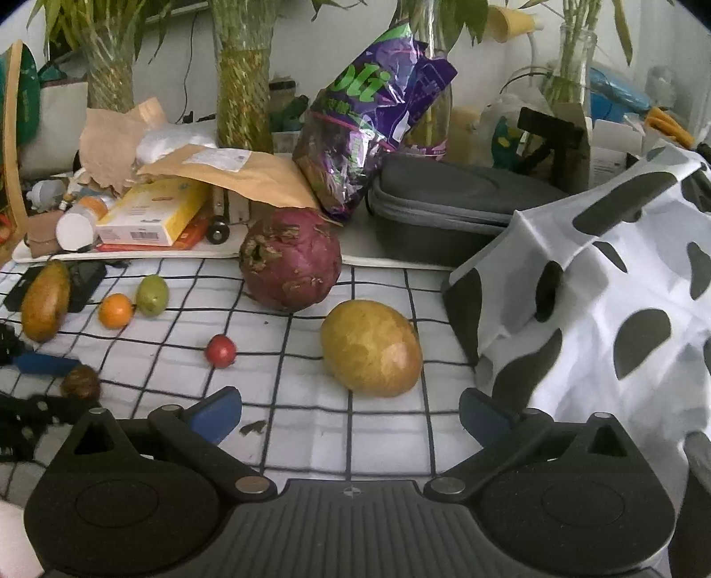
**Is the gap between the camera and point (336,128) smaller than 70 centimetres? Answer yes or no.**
yes

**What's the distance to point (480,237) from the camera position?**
~24.0 centimetres

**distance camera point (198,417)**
~8.8 centimetres

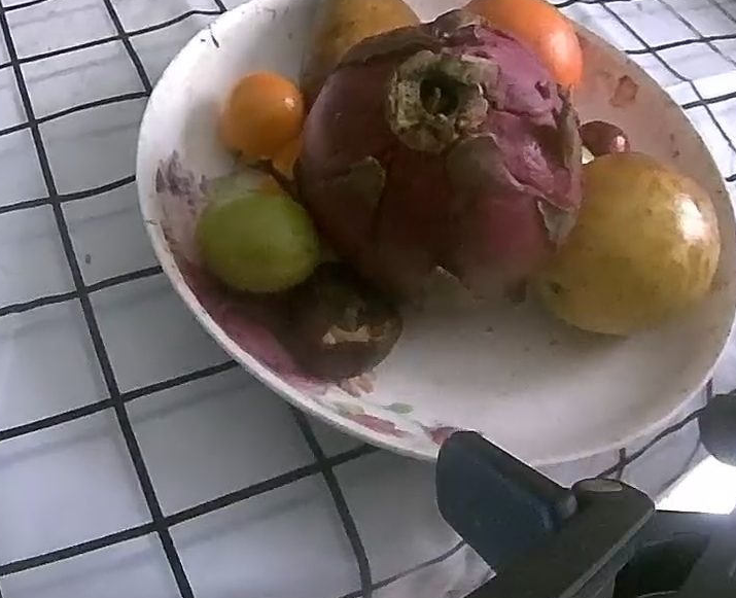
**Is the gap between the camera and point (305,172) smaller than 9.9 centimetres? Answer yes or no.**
no

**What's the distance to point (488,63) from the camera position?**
~17.6 centimetres

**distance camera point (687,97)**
~32.4 centimetres

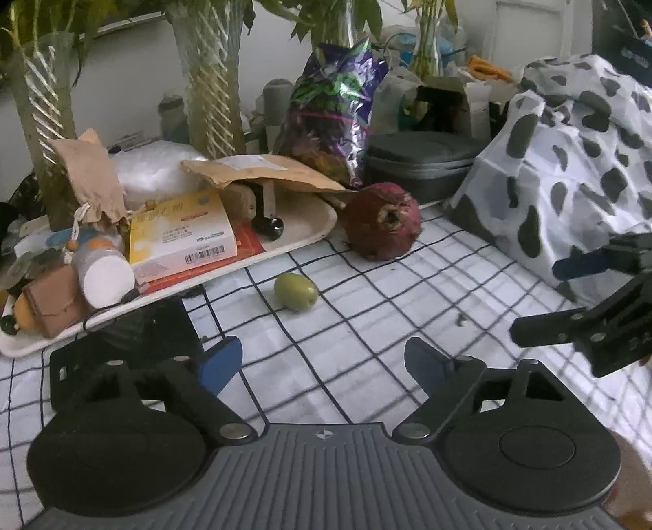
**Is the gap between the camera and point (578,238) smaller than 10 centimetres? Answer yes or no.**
no

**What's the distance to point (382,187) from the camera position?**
~27.8 centimetres

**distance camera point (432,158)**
~33.8 centimetres

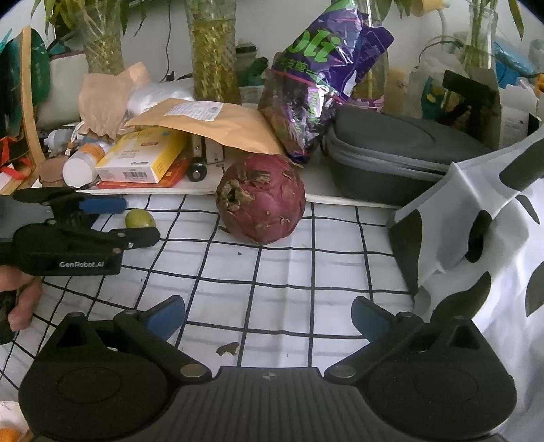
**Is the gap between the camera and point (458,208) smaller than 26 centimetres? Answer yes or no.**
yes

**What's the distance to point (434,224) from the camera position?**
~18.0 centimetres

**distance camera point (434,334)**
~7.0 centimetres

